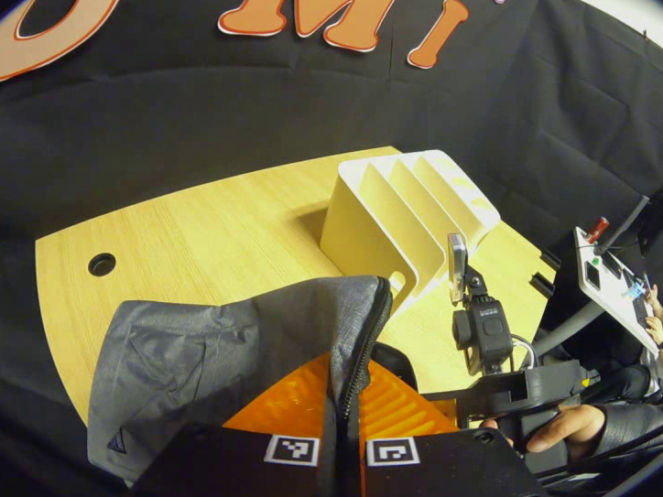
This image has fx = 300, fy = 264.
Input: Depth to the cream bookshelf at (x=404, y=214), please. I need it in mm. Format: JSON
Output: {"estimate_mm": 482}
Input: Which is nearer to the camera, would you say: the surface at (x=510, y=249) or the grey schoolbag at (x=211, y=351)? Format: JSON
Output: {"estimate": "grey schoolbag at (x=211, y=351)"}
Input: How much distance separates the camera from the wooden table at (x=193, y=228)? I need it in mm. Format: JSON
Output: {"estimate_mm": 533}
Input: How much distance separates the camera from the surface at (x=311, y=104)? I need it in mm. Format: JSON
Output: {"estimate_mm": 586}
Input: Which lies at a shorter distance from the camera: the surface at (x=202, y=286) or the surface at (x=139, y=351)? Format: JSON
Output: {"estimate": "surface at (x=139, y=351)"}
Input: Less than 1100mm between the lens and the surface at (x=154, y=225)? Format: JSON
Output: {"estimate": true}
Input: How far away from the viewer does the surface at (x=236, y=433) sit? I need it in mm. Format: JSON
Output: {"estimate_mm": 67}
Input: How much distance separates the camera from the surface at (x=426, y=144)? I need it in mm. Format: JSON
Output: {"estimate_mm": 1031}
